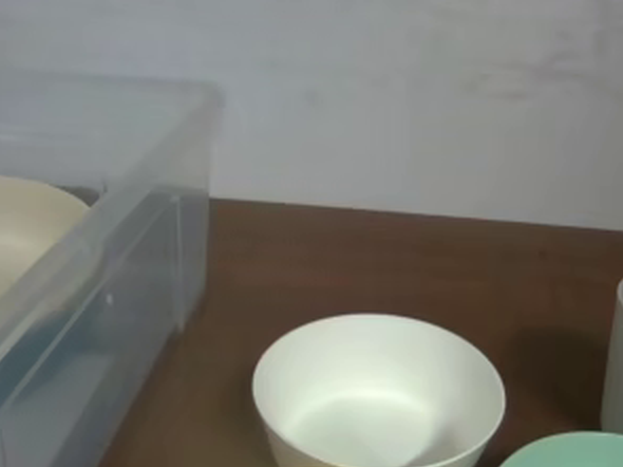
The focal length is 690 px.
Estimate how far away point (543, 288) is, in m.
0.513
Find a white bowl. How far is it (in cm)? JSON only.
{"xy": [379, 389], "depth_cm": 38.0}
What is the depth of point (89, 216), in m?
0.265
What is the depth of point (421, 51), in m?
0.553
